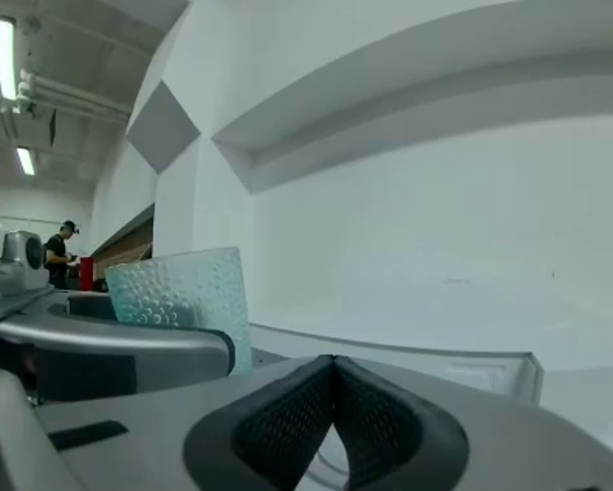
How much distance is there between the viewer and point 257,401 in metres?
0.068

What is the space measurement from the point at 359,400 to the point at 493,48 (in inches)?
23.85

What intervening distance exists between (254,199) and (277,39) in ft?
1.555

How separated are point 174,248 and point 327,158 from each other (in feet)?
1.772

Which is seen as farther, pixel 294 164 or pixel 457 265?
pixel 294 164

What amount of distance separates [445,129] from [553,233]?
0.975 feet

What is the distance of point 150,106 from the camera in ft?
2.100

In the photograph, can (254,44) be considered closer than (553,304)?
No

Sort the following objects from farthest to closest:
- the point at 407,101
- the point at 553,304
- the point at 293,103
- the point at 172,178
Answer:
the point at 172,178 → the point at 293,103 → the point at 407,101 → the point at 553,304

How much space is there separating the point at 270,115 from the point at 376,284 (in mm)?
505

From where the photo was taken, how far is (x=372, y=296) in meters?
0.489

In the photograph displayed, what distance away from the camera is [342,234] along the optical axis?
0.544 m

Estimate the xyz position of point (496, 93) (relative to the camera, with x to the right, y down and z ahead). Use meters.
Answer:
(0.381, -0.317, 0.332)

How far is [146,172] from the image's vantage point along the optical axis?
1.282 m

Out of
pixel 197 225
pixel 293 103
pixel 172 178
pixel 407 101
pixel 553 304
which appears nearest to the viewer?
pixel 553 304

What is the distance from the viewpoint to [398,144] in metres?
0.468

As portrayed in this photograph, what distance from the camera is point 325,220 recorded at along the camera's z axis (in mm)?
577

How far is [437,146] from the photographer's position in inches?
16.29

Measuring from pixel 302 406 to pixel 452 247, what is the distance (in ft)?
1.378

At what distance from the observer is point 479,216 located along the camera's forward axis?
361 mm

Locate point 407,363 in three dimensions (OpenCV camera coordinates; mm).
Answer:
(78, 95, 165)

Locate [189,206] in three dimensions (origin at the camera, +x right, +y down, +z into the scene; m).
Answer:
(-0.338, -0.108, 0.647)
